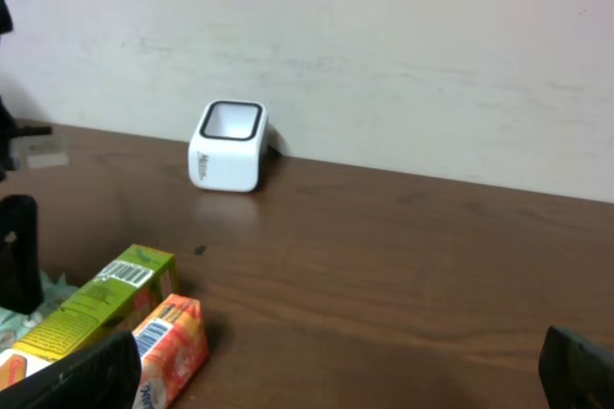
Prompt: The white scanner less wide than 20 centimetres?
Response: Yes

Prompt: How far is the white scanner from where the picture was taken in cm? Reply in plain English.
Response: Looks like 48.4 centimetres.

